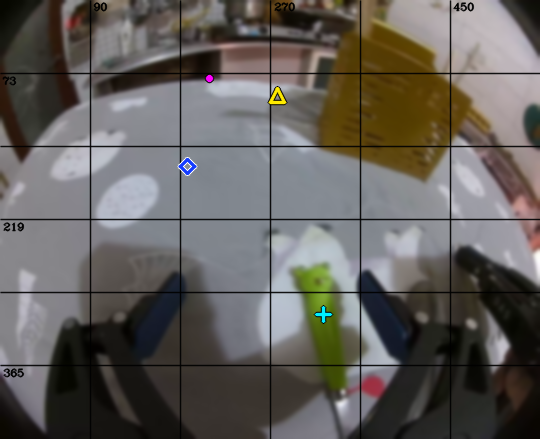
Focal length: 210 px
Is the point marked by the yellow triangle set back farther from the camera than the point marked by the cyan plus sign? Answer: Yes.
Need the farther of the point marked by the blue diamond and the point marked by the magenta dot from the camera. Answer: point marked by the magenta dot
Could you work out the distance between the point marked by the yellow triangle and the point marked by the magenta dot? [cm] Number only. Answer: 82.9
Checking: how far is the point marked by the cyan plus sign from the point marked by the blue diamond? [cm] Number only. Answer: 15.8
